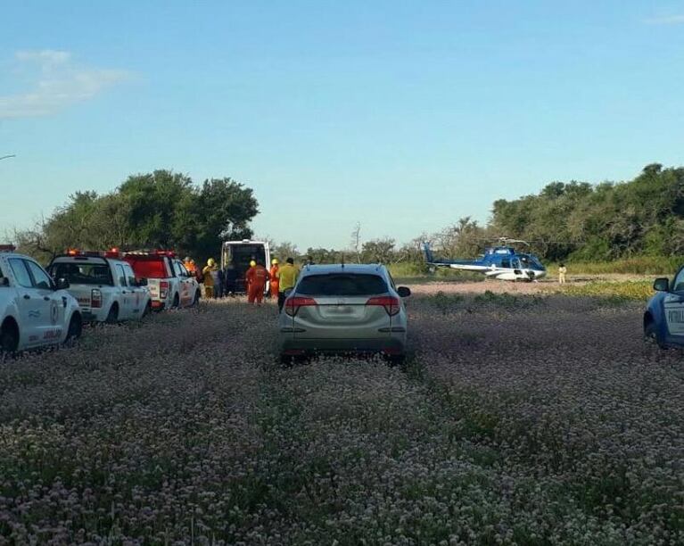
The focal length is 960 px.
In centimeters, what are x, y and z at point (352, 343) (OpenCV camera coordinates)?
(15, 100, 1362)

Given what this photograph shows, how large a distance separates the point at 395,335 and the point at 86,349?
17.5 feet

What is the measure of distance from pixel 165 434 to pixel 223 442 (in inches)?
23.2

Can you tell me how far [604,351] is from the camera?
14602 mm

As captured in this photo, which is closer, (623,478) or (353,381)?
(623,478)

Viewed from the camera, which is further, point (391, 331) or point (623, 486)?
point (391, 331)

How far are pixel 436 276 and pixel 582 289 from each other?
95.3ft

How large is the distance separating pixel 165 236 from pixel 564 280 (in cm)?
2919

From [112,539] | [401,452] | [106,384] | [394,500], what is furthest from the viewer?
[106,384]

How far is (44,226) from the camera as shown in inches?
2222

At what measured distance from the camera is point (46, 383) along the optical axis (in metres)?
11.1

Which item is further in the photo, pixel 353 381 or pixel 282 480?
pixel 353 381

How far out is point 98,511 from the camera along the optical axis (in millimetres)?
5730

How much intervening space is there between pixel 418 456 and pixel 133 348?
871 centimetres

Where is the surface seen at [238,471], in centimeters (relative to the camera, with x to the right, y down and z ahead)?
(-73, 140, 677)

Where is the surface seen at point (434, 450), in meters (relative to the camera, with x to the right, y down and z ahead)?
(0.73, 1.40, 7.59)

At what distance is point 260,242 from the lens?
4034 cm

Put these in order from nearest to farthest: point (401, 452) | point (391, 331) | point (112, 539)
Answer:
point (112, 539), point (401, 452), point (391, 331)

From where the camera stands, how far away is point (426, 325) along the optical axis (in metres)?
20.0

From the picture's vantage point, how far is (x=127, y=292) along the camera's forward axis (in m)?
21.5

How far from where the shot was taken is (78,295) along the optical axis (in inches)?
794

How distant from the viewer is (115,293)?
20594 millimetres

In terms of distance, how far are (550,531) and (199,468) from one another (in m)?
2.42
